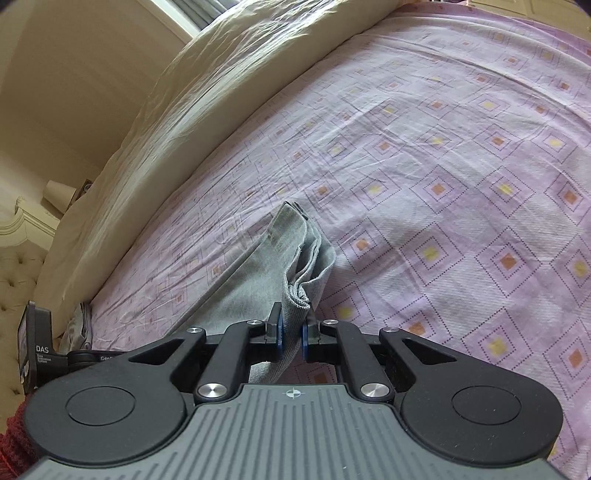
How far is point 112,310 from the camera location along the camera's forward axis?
0.52 metres

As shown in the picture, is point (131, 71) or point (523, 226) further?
point (131, 71)

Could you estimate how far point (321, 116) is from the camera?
34.6cm

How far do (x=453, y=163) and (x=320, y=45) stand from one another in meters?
0.40

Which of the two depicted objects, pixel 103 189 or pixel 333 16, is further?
pixel 103 189

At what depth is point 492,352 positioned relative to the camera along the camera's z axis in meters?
0.12

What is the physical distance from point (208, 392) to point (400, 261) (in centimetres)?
17.4

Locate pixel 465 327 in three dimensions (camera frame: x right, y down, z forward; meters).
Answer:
(0.110, 0.053, 0.144)

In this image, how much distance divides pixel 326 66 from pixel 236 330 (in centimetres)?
49.2

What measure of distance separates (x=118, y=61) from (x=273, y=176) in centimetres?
191.8

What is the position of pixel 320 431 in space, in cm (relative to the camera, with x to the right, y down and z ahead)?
(0.5, 3.7, 4.5)

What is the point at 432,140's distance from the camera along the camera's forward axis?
0.22 meters

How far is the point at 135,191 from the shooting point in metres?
0.55

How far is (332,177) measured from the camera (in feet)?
0.92

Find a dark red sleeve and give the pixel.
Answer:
[13, 439]

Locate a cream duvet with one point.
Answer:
(177, 122)

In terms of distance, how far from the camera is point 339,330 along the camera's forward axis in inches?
3.71

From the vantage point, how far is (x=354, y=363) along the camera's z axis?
0.07m

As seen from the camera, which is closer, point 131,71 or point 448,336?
point 448,336
